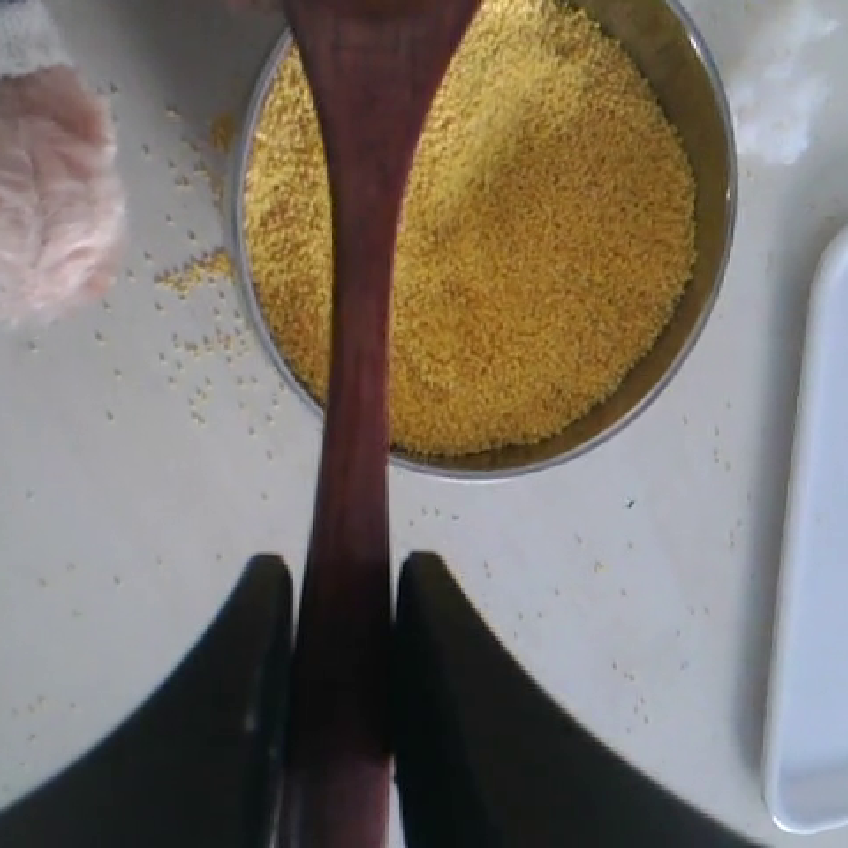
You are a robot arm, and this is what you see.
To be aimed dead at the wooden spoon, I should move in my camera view up.
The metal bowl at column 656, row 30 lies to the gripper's right.
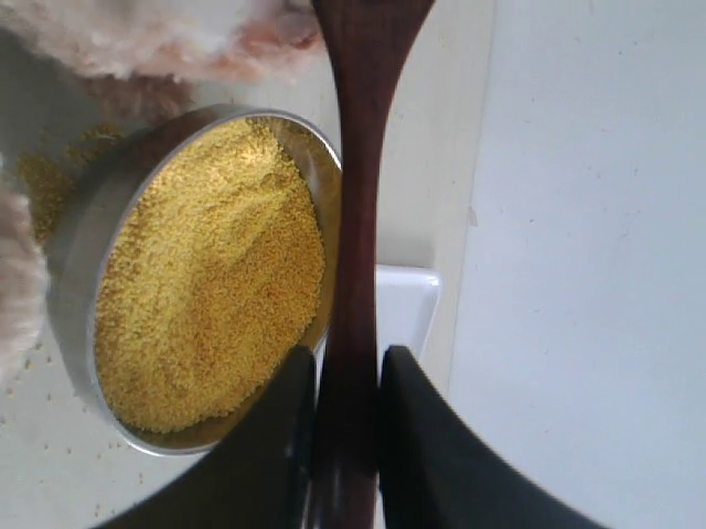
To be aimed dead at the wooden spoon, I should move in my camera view up.
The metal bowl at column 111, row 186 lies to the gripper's left.
